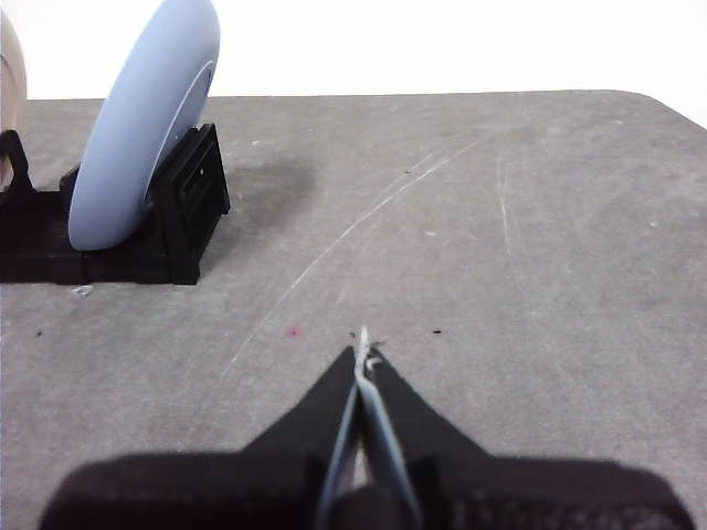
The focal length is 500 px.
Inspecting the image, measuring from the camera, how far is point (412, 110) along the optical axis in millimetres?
676

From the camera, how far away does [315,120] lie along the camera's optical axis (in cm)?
64.2

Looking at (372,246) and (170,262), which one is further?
(372,246)

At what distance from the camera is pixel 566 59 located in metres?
0.691

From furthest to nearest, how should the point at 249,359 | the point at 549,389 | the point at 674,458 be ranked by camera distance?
1. the point at 249,359
2. the point at 549,389
3. the point at 674,458

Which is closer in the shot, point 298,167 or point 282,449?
point 282,449

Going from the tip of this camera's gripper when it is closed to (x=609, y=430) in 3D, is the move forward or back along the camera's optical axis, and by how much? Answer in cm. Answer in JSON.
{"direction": "forward", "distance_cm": 11.6}

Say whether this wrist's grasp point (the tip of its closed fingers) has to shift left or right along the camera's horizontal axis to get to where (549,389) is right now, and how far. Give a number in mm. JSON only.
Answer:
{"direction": "right", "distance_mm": 102}

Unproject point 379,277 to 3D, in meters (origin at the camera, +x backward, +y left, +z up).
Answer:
(-0.359, -0.012, -0.010)

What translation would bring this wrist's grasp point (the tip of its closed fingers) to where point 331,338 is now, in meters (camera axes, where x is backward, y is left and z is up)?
(-0.174, 0.019, -0.021)

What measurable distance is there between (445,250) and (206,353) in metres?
0.194

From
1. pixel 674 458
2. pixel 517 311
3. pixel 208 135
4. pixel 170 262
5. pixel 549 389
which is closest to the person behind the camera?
pixel 674 458

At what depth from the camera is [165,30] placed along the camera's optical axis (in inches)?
10.63

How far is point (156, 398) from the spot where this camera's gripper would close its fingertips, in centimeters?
18.0

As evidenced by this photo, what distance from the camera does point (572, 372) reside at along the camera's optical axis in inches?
11.08

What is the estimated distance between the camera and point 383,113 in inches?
26.28

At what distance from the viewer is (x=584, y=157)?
0.535 meters

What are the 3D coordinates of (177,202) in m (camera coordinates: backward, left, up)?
(-0.324, 0.120, 0.040)

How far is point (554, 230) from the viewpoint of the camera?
1.344 ft

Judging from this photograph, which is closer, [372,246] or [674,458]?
[674,458]

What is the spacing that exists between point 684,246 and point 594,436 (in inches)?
8.58

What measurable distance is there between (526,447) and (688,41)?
2.248 feet

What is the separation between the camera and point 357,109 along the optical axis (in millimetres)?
682

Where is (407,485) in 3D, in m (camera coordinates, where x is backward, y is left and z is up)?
(-0.074, -0.007, -0.033)

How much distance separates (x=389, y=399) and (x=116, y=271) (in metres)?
0.312

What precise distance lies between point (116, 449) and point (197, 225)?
180 mm

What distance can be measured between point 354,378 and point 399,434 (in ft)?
0.081
